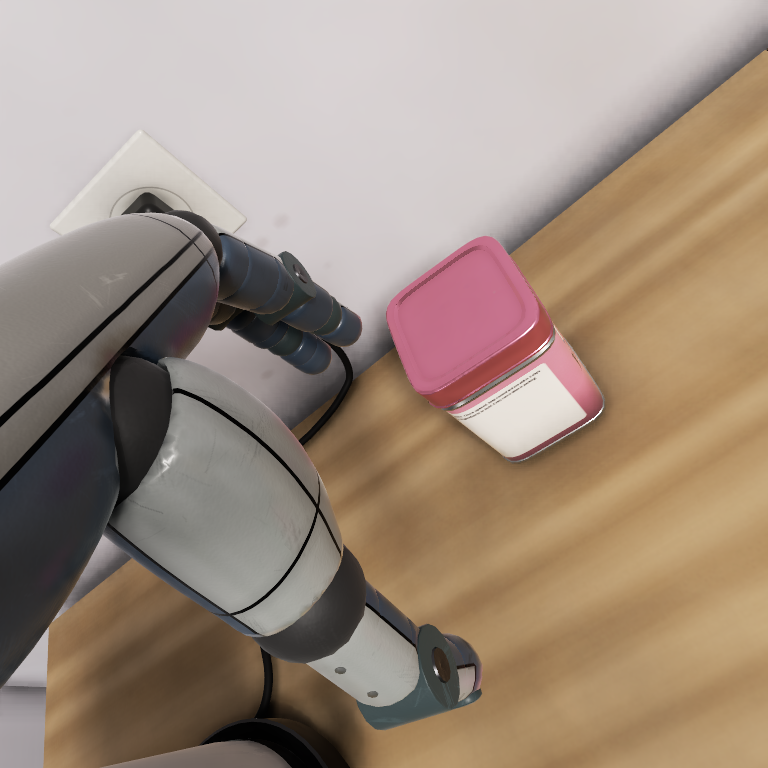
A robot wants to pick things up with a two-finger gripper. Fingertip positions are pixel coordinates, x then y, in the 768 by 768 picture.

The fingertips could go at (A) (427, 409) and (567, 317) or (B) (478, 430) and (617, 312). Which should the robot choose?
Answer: A

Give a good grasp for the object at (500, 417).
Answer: [[425, 402], [549, 293]]

